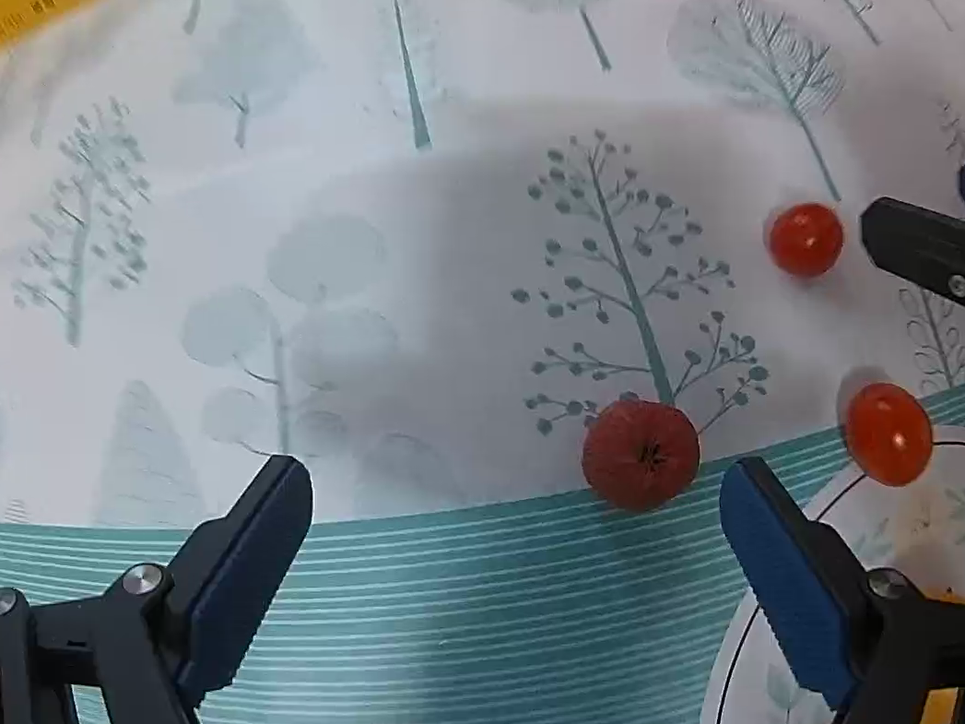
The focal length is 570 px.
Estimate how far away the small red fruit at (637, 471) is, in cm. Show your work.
Real span ≈ 3.1 cm
Endpoints: (631, 510), (650, 401)
Span in the image = √((650 − 631)² + (510 − 401)²) = 111 px
Depth = focal length × real span / span in the image = 570 × 3.1 / 111 = 15.9 cm
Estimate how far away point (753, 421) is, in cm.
17.7
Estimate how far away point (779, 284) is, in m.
0.192
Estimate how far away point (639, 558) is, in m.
0.163
